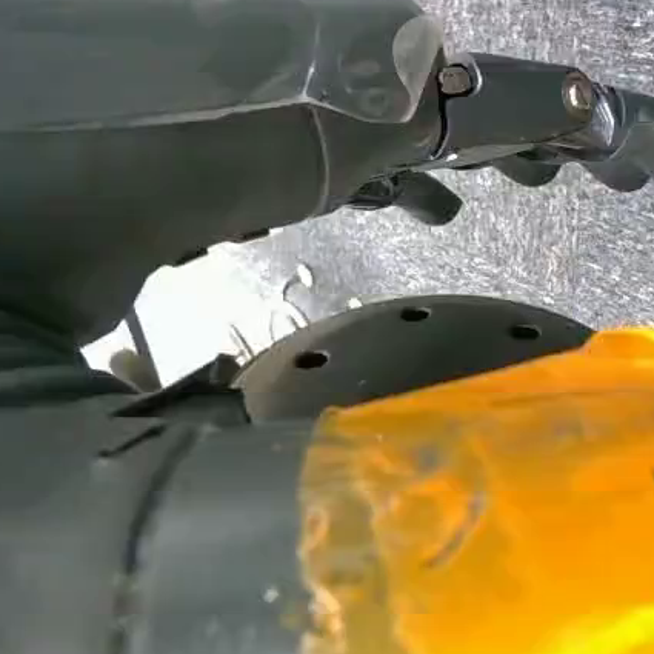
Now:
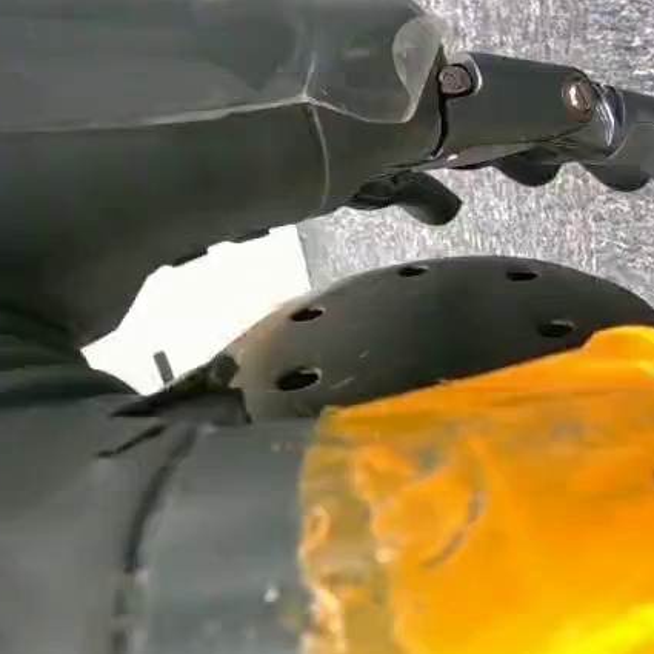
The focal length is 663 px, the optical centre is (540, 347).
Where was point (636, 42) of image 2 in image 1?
[636, 23]
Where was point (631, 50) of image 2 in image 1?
[631, 30]
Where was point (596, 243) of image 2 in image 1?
[578, 221]
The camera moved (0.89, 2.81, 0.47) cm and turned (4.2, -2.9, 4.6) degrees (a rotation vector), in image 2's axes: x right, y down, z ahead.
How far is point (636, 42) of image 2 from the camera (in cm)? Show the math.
Same point in image 1: (636, 23)
Lens distortion: small
Corrected for the turn = (636, 23) rotated by (-4.2, 2.9, -4.6) degrees = (643, 71)
Parallax in y = 71 - 42 = 29 px
Pixels from centre = 71 - 347 = -276 px
Depth = (focal length * move down - pixels from centre * move ahead) / parallax = (663 * 2.81 - (-276) * 0.47) / 29 = (1863.03 - (-129.72)) / 29 = 1992.75 / 29 = 68.7 cm
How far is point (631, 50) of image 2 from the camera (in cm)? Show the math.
Same point in image 1: (631, 30)
Lens distortion: small
Corrected for the turn = (631, 30) rotated by (-4.2, 2.9, -4.6) degrees = (639, 78)
Parallax in y = 78 - 50 = 28 px
Pixels from centre = 78 - 347 = -269 px
Depth = (focal length * move down - pixels from centre * move ahead) / parallax = (663 * 2.81 - (-269) * 0.47) / 28 = (1863.03 - (-126.43)) / 28 = 1989.46 / 28 = 71.1 cm
